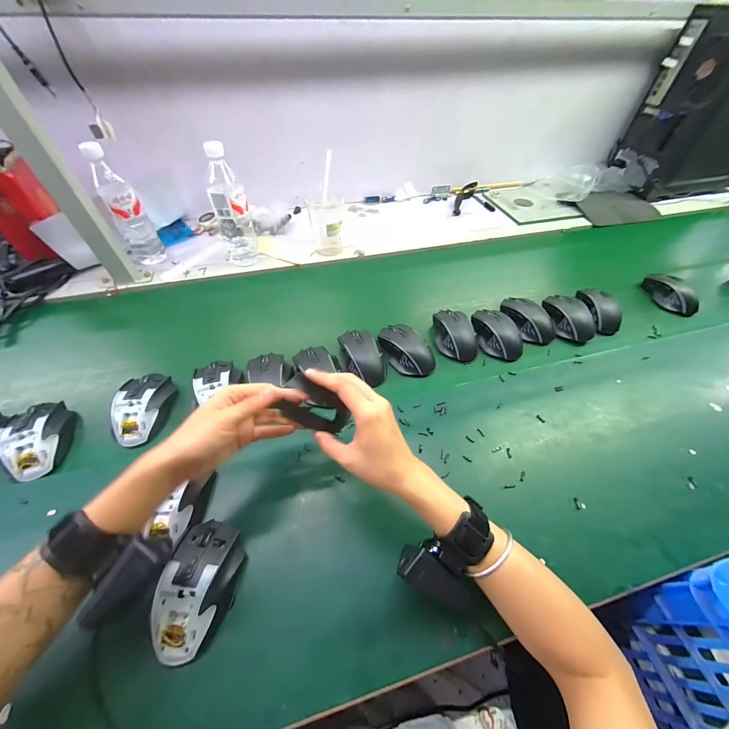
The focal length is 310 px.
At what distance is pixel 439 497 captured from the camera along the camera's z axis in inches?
11.54

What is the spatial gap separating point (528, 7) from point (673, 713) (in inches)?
52.29

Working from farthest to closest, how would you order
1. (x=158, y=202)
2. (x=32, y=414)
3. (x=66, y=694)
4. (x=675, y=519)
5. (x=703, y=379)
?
(x=158, y=202) → (x=703, y=379) → (x=32, y=414) → (x=675, y=519) → (x=66, y=694)

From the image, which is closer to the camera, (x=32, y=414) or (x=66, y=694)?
(x=66, y=694)

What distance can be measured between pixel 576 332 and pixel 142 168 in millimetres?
952

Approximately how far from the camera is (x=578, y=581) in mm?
339

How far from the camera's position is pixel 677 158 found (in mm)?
813

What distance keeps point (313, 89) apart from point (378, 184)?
0.263 m

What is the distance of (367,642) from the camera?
30.5cm

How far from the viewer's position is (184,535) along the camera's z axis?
1.115 feet

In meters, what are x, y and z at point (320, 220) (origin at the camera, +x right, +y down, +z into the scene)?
(-0.099, -0.325, 0.695)

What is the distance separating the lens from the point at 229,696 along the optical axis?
27.8cm

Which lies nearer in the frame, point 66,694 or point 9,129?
point 66,694

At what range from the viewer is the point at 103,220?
1.914 ft

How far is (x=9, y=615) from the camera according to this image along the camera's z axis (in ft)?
0.733

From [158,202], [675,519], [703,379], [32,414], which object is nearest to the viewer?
[675,519]

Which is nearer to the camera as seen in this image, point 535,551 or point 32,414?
point 535,551

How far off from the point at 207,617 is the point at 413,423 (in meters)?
0.316

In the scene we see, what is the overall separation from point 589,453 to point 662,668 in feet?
0.835

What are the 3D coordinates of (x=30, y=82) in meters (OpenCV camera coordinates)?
(-0.480, -0.405, 0.441)

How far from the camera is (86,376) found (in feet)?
1.664

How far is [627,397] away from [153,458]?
0.647 metres

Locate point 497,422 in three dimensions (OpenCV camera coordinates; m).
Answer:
(0.198, 0.086, 0.457)
